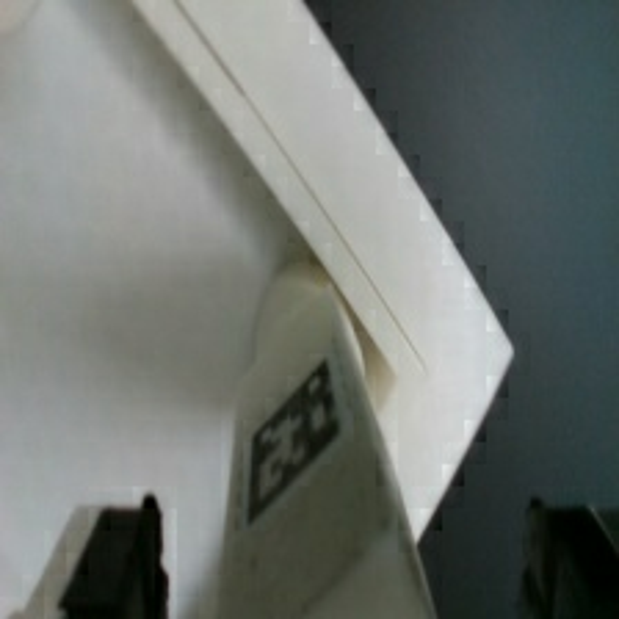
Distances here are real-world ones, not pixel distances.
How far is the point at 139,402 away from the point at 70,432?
I'd say 23 mm.

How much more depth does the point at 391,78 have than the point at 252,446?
54 mm.

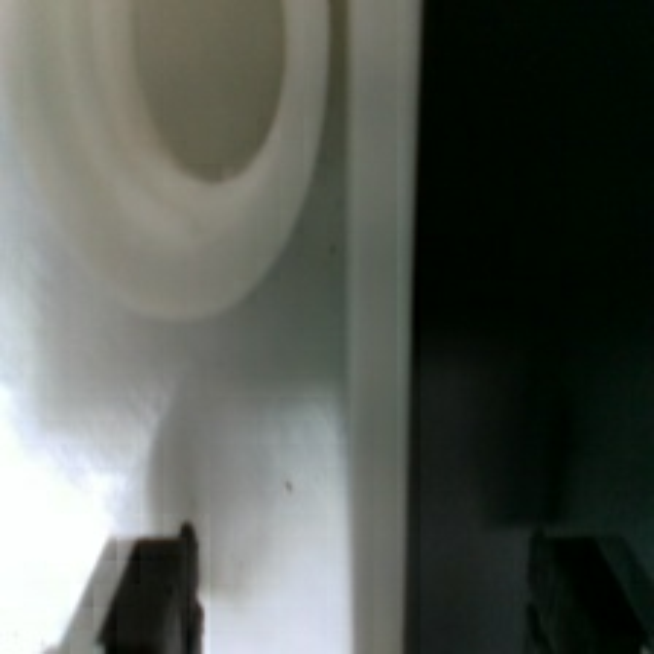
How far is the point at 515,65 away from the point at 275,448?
I'd say 69 mm.

